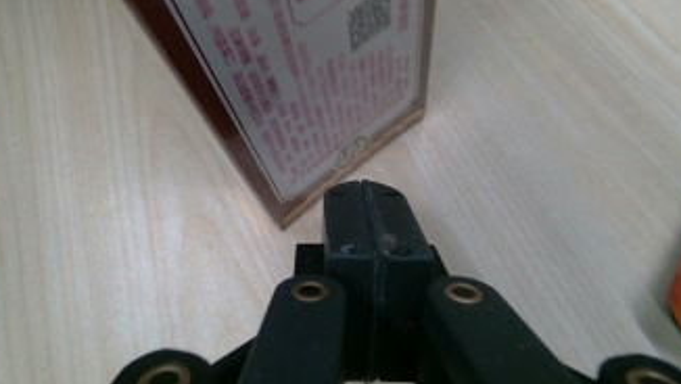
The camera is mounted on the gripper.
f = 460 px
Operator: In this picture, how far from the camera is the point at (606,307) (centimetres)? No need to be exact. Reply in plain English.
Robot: The estimated depth of the point at (606,307) from the camera is 12 centimetres.
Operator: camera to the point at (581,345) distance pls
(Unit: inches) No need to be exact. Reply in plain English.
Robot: Measured from the camera, the point at (581,345) is 5 inches away.
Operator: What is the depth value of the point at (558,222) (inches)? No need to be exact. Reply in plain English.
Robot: From the viewpoint of this photo, the point at (558,222) is 5 inches away.
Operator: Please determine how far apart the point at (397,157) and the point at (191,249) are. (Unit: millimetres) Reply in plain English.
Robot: The distance of the point at (397,157) from the point at (191,249) is about 69 millimetres.
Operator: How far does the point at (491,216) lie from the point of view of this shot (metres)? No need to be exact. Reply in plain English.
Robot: From where the picture was taken, the point at (491,216) is about 0.13 metres away.
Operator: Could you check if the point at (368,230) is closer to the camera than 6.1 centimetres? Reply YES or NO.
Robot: NO
